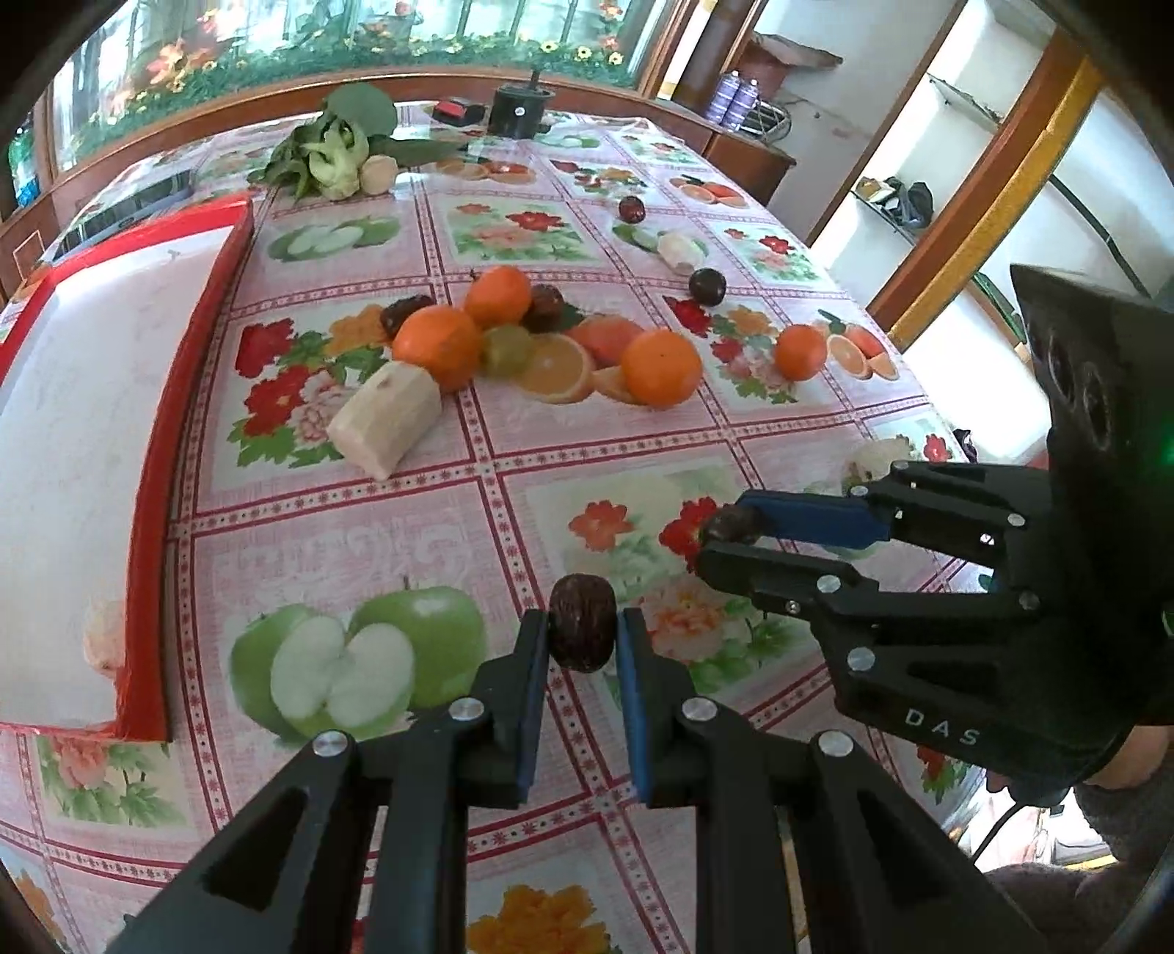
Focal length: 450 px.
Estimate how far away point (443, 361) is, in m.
0.155
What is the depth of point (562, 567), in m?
0.156
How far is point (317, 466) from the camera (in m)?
0.146
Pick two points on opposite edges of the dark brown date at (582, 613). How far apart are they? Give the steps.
Real size ≈ 2.8 cm
Opposite edges: (582, 573), (582, 672)
Apparent size = 672 − 573 = 99 px
